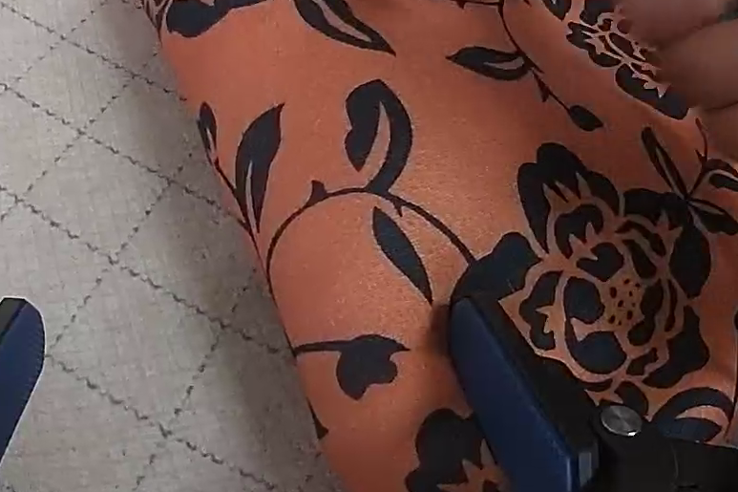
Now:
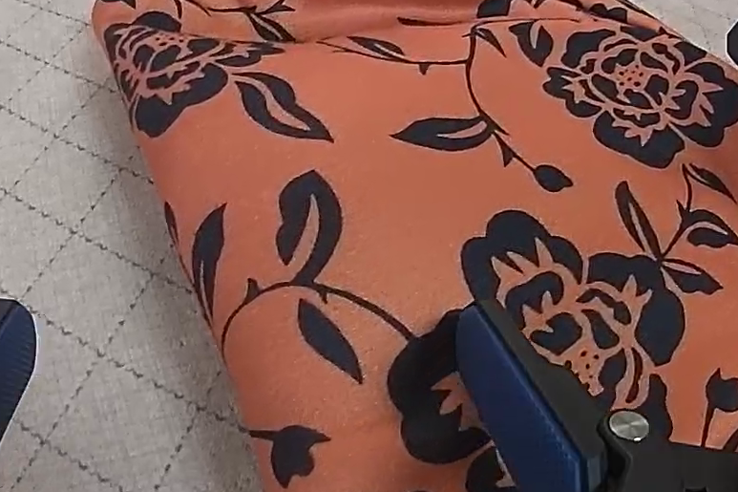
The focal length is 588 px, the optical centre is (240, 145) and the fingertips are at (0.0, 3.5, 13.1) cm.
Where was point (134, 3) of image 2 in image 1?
out of view
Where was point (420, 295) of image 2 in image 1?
[481, 216]
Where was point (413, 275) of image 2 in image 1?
[475, 195]
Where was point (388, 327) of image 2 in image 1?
[451, 245]
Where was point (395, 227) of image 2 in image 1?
[457, 145]
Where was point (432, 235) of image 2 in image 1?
[490, 157]
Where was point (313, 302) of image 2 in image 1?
[387, 212]
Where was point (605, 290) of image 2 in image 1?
[642, 223]
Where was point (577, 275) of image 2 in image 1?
[614, 209]
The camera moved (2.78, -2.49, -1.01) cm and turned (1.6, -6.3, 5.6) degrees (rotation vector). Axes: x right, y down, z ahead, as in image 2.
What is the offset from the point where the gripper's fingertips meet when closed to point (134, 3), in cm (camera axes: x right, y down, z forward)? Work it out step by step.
Same point in image 1: out of view, so can't triangulate
Estimated depth ≈ 21.8 cm
Right of the camera ≈ -4.1 cm
Down from the camera ≈ -5.4 cm
From the fingertips = (right, down, depth) − fingertips = (-4.1, -5.4, 21.8) − (0.0, 3.5, 13.1) = (-4.1, -8.9, 8.7) cm
If I closed now, would that point be between the fingertips? no
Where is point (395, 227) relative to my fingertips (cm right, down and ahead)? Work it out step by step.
Same point in image 1: (457, 145)
Lens distortion: small
Without the rotation = (457, 145) rotated by (-1.6, 6.3, -5.6) degrees = (533, 136)
Shift in x = 533 − 395 = 138 px
Pixels from centre = 533 − 240 = 293 px
Depth = (focal length × move right − pixels from centre × move ahead) / shift = (588 × 2.78 − 293 × (-1.01)) / 138 = (1634.64 − (-295.93)) / 138 = 1930.57 / 138 = 14.0 cm
Right of the camera = (x − centre x) × depth / focal length = (395 − 240) × 14.0 / 588 = 3.7 cm
Down from the camera = (y − centre y) × depth / focal length = (227 − 145) × 14.0 / 588 = 2.0 cm
From the fingertips = (right, down, depth) − fingertips = (3.7, 2.0, 14.0) − (0.0, 3.5, 13.1) = (3.7, -1.5, 0.9) cm
If I closed now, would that point be between the fingertips? maybe
